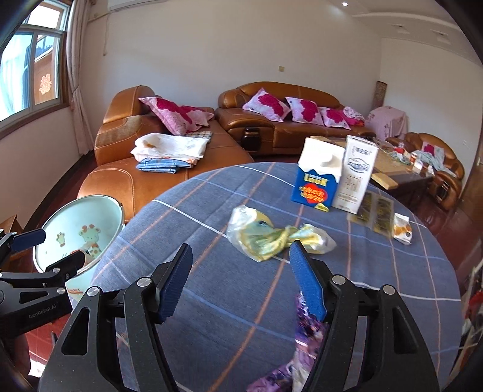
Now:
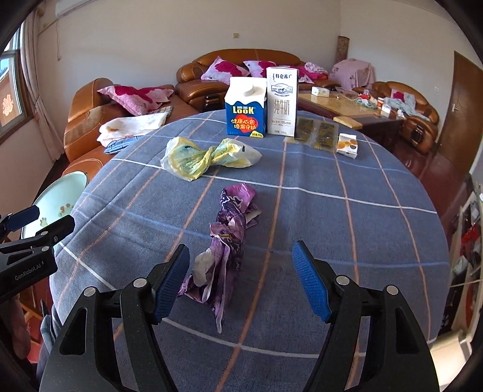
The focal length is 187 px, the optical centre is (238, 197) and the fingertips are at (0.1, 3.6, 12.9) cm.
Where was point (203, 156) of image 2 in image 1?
[279, 238]
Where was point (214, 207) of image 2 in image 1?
[288, 301]
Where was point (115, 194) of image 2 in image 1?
[164, 257]
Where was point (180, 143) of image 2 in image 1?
[256, 218]
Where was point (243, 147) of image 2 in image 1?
[326, 240]
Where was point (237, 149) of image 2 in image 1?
[319, 241]
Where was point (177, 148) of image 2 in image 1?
[251, 224]
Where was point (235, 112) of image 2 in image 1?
[306, 179]
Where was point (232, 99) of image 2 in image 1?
[307, 166]
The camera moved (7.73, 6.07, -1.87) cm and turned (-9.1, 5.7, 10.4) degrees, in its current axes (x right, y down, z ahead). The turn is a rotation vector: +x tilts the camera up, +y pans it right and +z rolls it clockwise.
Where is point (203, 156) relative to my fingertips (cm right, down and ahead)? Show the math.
Same point in image 1: (279, 238)
Lens distortion: small
With the camera's turn undone = (279, 238) rotated by (9.1, -5.7, -10.4) degrees = (263, 201)
Shift in x = 263 - 203 = 60 px
Pixels from centre = 263 - 238 = 25 px
Depth = (focal length * move right - pixels from centre * move ahead) / shift = (187 * 7.73 - 25 * (-1.87)) / 60 = (1445.51 - (-46.75)) / 60 = 1492.26 / 60 = 24.9 cm
Right of the camera: about -4.8 cm
Down from the camera: about -5.6 cm
Offset = (right, down, depth) - fingertips = (-4.8, -5.6, 24.9) - (0.1, 3.6, 12.9) = (-4.9, -9.2, 12.0) cm
Between the fingers? no
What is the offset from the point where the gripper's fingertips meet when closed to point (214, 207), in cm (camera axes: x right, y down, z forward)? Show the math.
Same point in image 1: (288, 301)
Lens distortion: too large to triangulate
Depth by eye: about 20.9 cm
Right of the camera = (x - centre x) * depth / focal length = (214 - 238) * 20.9 / 187 = -2.7 cm
Down from the camera = (y - centre y) * depth / focal length = (207 - 197) * 20.9 / 187 = 1.1 cm
Offset = (right, down, depth) - fingertips = (-2.7, 1.1, 20.9) - (0.1, 3.6, 12.9) = (-2.8, -2.5, 8.0) cm
Between the fingers? no
